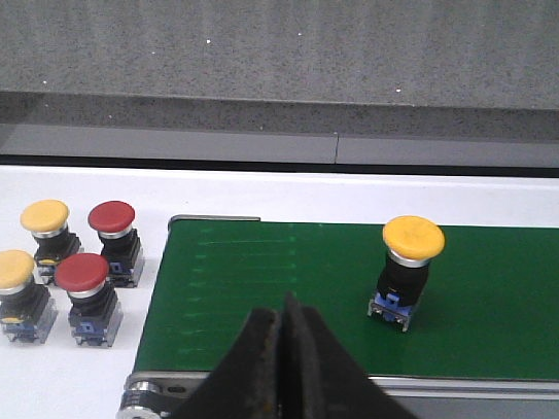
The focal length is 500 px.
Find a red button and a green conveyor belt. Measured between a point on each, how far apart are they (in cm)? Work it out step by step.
Red button: at (81, 272), depth ≈ 38.3 cm
Green conveyor belt: at (514, 308), depth ≈ 37.1 cm
Difference across the image ≈ 32.1 cm
Depth difference = 38.3 − 37.1 = 1.2 cm
Straight-line distance = √(difference across the image² + depth difference²) = √(32.1² + 1.2²) = 32.1 cm
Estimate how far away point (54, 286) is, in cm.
46.9
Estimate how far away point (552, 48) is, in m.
0.660
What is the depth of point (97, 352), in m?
0.417
